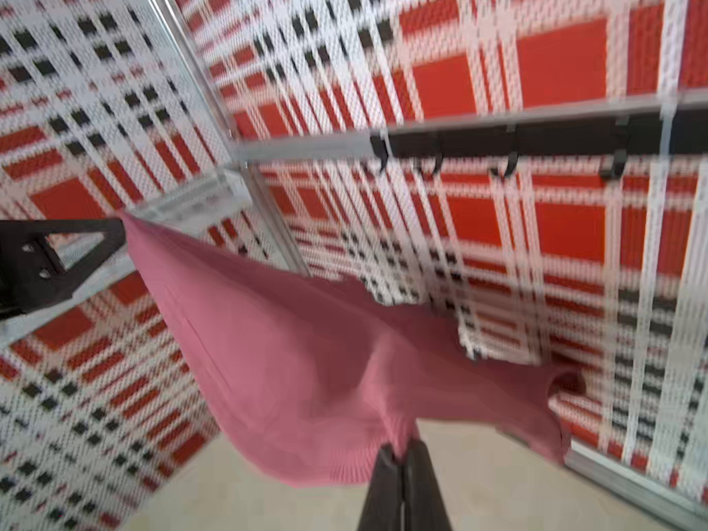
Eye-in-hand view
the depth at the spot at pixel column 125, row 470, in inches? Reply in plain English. The distance from the camera to the spot at pixel column 125, row 470 is 29 in.
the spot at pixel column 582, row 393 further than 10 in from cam Yes.
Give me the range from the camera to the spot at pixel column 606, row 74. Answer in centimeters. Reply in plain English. The range from the camera to the spot at pixel column 606, row 74 is 23 cm.
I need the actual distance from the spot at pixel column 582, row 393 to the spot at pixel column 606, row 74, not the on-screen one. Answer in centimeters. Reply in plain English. The distance from the spot at pixel column 582, row 393 to the spot at pixel column 606, row 74 is 40 cm.
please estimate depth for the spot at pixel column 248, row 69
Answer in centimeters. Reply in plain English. Looking through the camera, the spot at pixel column 248, row 69 is about 58 cm away.
